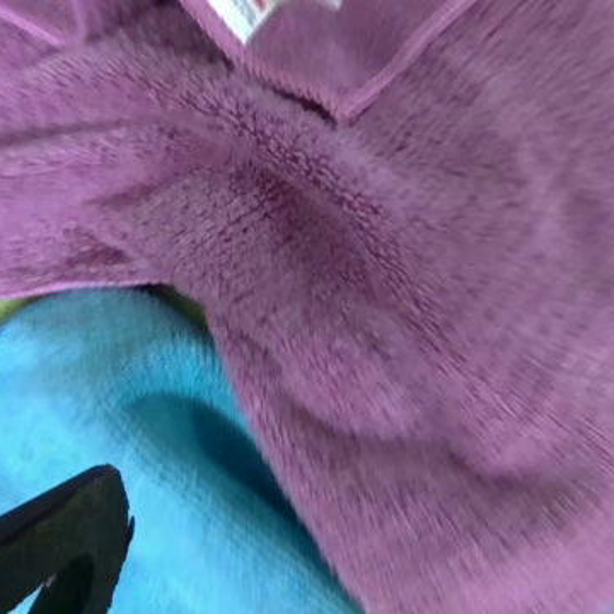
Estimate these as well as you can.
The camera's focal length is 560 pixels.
In the picture, does the blue cloth near [91, 386] sit to the left or to the right of the jaws of the gripper?

left

Imagine someone sliding the purple terry cloth near [367, 176] over to the blue cloth near [91, 386]. Right or left, in the image?

left

Would the fingertips end up beyond the blue cloth near [91, 386] if the gripper moved forward exactly 21 mm? True or false?

False

